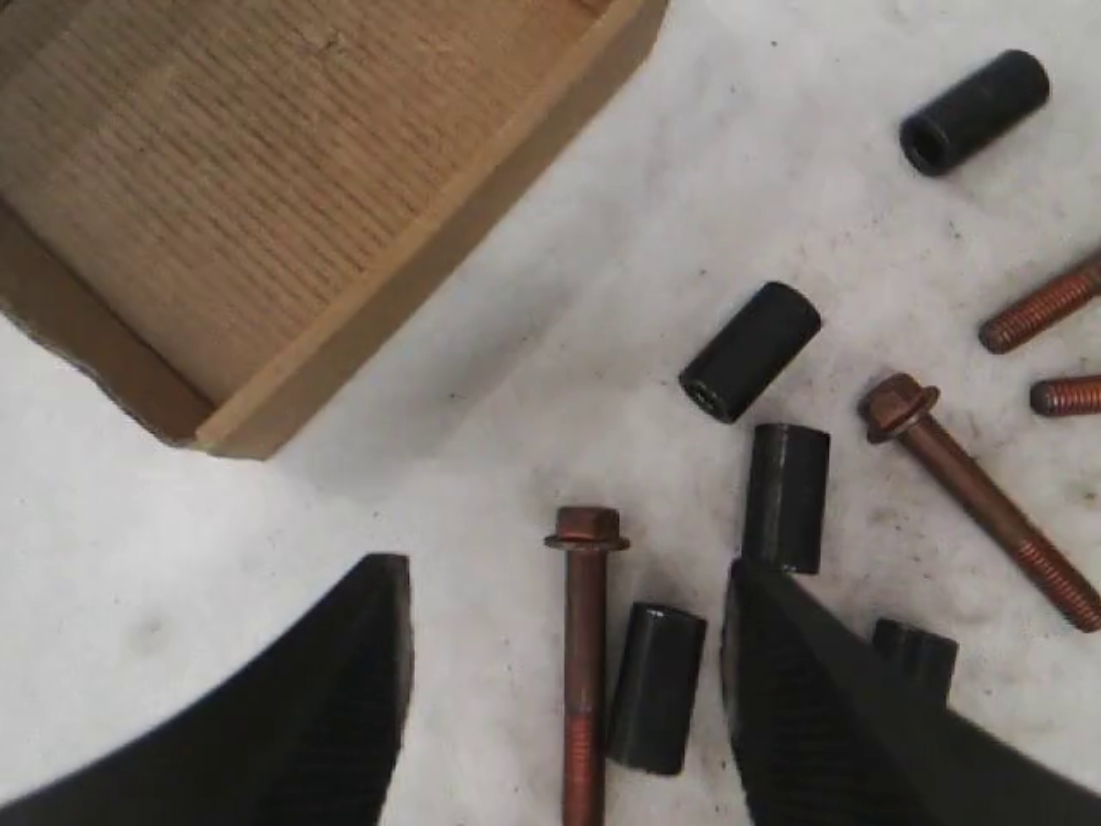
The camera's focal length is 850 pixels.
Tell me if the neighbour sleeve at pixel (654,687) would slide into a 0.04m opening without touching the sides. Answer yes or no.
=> yes
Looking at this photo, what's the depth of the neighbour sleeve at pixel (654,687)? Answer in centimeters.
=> approximately 18.9cm
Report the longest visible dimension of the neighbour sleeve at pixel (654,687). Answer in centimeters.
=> approximately 3.5cm
